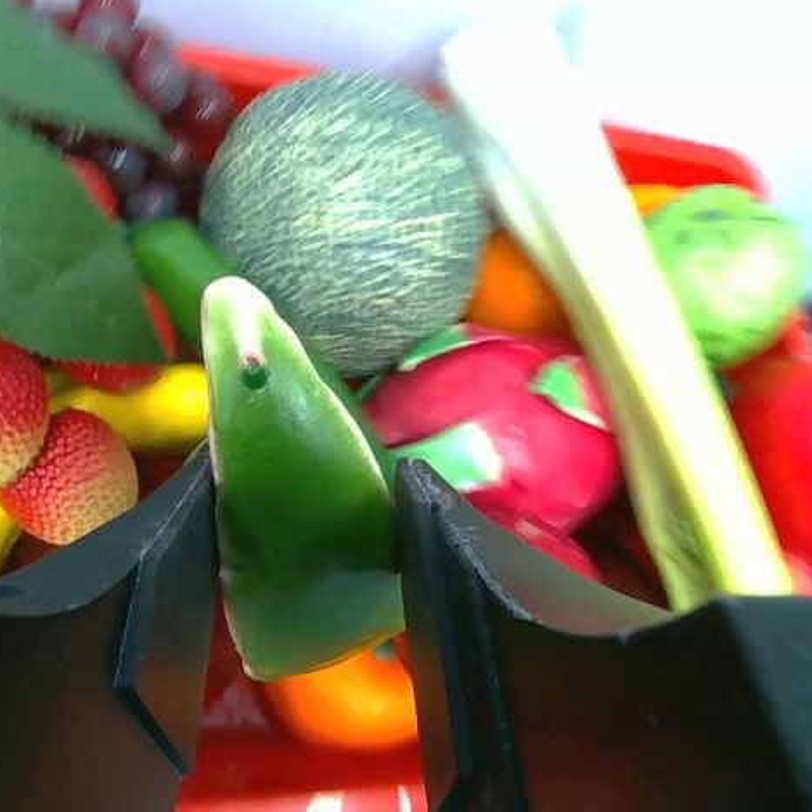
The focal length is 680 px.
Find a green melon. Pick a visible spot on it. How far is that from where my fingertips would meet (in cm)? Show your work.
Where the fingertips would meet: pixel (310, 477), depth ~ 14.9 cm
Green melon: pixel (341, 198), depth ~ 22.6 cm
Forward = object depth - fingertip depth = 22.6 - 14.9 = 7.7 cm
Right of the fingertips ~ 0.9 cm
Down from the fingertips ~ -8.4 cm
Distance = sqrt(forward**2 + right**2 + down**2) = sqrt(7.7**2 + 0.9**2 + (-8.4)**2) = 11.4 cm
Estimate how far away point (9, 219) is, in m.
0.15
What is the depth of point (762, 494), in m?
0.25
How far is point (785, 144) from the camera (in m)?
0.34
